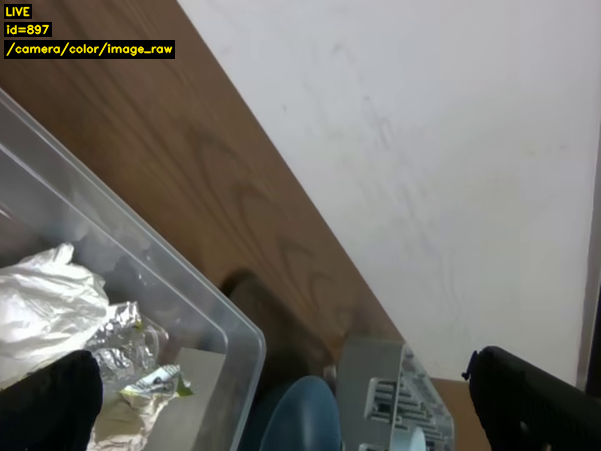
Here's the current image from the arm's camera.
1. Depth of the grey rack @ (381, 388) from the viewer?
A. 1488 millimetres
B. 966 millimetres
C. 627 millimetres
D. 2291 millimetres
C.
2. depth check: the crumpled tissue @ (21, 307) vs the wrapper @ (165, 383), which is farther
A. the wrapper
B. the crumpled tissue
A.
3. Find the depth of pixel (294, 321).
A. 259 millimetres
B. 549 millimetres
B.
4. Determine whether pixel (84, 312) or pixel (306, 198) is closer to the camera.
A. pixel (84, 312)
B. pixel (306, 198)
A.
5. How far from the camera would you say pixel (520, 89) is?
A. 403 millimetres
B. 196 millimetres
A.
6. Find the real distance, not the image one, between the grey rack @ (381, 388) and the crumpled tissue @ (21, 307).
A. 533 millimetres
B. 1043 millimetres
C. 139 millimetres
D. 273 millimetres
A.
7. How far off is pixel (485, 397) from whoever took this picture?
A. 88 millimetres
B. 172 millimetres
A.
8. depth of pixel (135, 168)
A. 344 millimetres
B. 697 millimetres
A.
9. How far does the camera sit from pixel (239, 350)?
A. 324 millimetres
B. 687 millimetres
A.
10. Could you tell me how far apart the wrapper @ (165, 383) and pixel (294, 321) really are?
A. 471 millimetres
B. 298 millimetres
B.
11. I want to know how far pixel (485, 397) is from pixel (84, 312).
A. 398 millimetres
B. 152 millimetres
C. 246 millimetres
C.
